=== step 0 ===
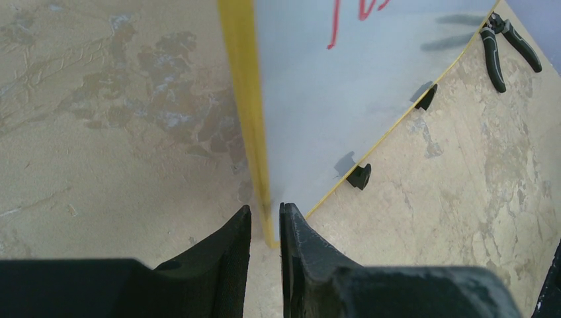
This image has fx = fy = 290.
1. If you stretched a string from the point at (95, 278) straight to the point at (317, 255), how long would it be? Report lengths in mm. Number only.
63
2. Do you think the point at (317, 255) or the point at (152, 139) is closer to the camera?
point at (317, 255)
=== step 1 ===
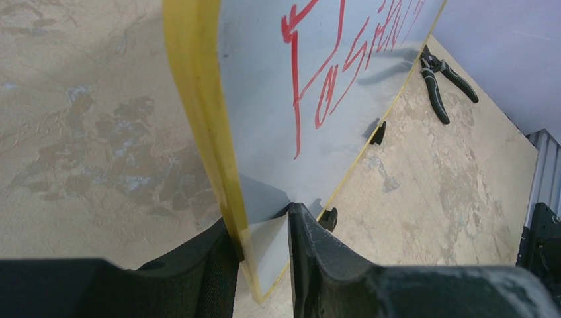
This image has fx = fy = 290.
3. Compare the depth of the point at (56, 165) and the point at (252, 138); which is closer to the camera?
point at (252, 138)
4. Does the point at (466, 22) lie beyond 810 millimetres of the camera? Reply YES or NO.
NO
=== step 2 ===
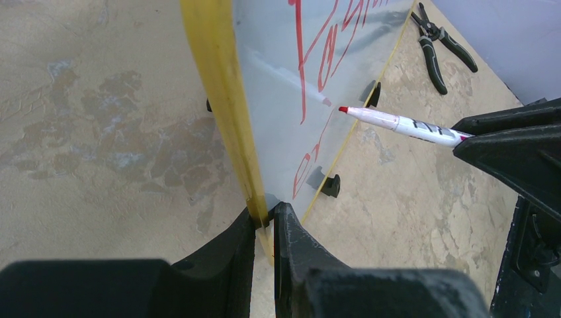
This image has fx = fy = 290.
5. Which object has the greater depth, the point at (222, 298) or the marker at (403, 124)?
marker at (403, 124)
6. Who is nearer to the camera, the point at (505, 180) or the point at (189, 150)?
point at (505, 180)
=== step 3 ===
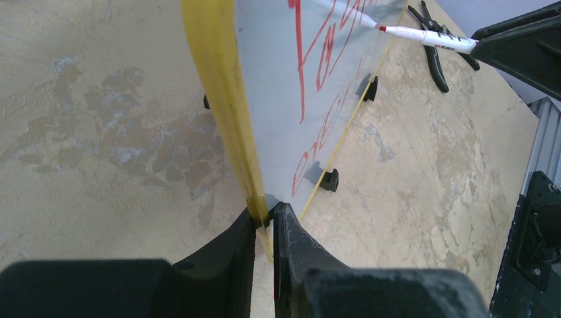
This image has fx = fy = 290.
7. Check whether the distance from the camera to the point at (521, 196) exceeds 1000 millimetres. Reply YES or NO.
NO
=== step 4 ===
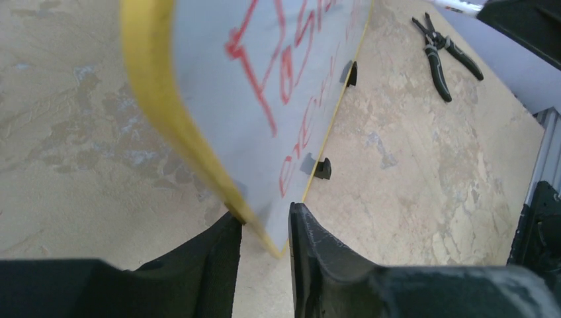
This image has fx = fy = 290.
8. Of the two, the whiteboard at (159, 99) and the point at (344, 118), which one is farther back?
point at (344, 118)
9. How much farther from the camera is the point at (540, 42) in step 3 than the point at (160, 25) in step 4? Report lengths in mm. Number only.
140
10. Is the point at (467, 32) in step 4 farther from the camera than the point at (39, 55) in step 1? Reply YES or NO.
YES
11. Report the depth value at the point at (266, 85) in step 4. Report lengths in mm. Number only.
98
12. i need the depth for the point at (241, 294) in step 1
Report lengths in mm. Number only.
264
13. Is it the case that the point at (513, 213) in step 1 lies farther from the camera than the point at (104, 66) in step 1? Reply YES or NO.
YES
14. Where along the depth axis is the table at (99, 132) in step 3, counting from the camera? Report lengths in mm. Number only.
252
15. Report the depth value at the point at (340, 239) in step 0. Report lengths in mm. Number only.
287
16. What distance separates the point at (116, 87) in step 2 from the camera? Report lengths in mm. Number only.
267
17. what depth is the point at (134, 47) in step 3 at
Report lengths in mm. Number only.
284
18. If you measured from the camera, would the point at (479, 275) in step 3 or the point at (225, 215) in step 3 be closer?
point at (225, 215) in step 3
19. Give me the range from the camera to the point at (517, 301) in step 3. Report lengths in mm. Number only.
402
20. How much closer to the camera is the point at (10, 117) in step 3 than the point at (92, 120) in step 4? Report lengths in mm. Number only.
37
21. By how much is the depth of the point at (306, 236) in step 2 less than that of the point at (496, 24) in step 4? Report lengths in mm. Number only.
119
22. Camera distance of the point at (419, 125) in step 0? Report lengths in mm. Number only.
359
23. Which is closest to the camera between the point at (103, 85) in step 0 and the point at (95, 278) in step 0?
point at (95, 278) in step 0
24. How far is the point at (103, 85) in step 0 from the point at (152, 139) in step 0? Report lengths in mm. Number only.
60
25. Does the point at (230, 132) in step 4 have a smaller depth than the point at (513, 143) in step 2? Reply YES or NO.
YES
